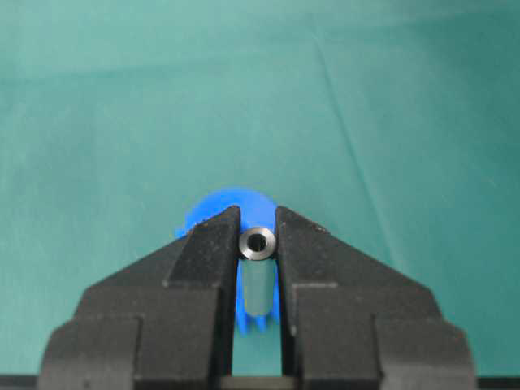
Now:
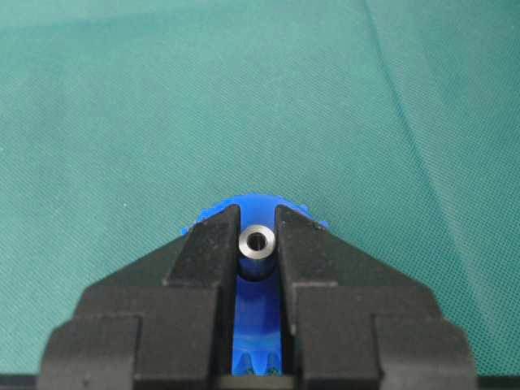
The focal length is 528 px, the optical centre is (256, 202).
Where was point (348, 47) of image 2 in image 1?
[311, 92]
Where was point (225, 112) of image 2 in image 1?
[217, 139]
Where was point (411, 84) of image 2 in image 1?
[357, 120]
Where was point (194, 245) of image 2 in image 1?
on the gripper
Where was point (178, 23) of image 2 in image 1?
[182, 72]
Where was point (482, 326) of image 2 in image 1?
hidden
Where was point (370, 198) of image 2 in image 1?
[324, 201]
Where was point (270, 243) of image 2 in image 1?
moved
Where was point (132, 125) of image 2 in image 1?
[147, 148]
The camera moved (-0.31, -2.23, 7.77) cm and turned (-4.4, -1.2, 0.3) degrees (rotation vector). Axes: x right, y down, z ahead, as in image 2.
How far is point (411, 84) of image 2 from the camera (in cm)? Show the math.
In image 1: (357, 120)
Lens distortion: small
Without the rotation = (357, 120) rotated by (4.4, 1.2, -0.3) degrees = (370, 77)
Disparity in x = 370 - 411 = -41 px
Pixels from centre = 370 - 256 = 114 px
Depth = (focal length · move right - pixels from centre · move ahead) / disparity = (528 · (-0.31) - 114 · 7.77) / (-41) = (-163.68 - 885.78) / (-41) = -1049.46 / (-41) = 25.6 cm
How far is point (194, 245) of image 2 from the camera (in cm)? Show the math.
In image 1: it moves with the camera, so can't triangulate
Depth by eye ≈ 11.6 cm
